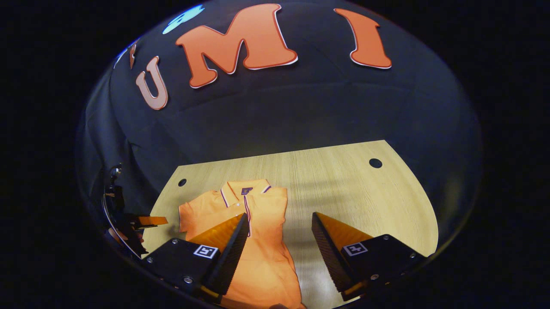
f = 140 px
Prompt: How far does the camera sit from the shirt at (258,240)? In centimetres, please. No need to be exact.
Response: About 29 cm

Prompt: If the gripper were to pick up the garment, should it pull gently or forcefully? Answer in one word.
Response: Gently

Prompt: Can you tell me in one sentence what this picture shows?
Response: A fisheye view past two gripper fingers shows an orange collared shirt lying on a light wooden table, with large letters on a dark backdrop behind it.

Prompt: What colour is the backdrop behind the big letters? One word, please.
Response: Black

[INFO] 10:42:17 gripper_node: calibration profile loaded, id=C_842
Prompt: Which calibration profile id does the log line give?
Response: The calibration profile id is C_842.

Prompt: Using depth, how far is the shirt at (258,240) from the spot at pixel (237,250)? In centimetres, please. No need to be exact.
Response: About 24 cm

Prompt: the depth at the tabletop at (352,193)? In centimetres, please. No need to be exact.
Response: About 35 cm

